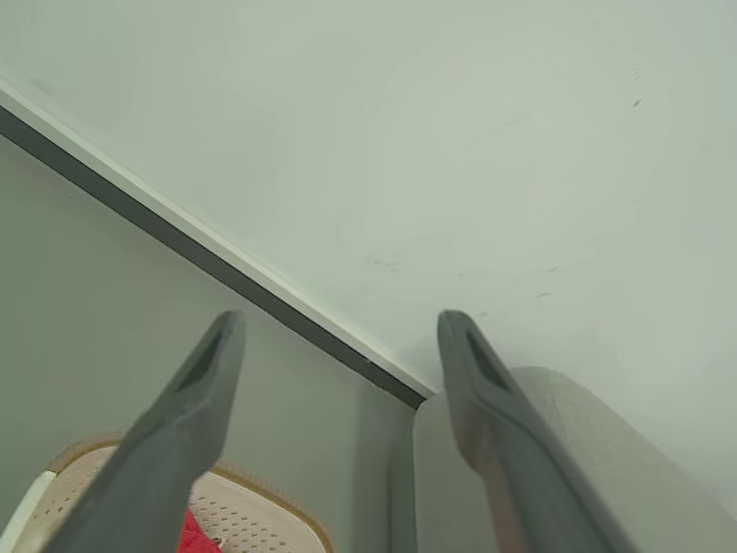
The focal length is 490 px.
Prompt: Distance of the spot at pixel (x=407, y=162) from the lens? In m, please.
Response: 0.65 meters.

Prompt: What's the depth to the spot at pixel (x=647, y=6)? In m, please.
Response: 0.54 meters.

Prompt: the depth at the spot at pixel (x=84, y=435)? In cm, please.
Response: 50 centimeters.

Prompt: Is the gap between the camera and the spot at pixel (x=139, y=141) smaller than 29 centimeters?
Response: No.

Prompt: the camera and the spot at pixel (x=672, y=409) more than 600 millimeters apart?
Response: Yes.

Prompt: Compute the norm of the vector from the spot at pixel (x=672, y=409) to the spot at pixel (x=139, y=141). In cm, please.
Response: 104 centimeters.

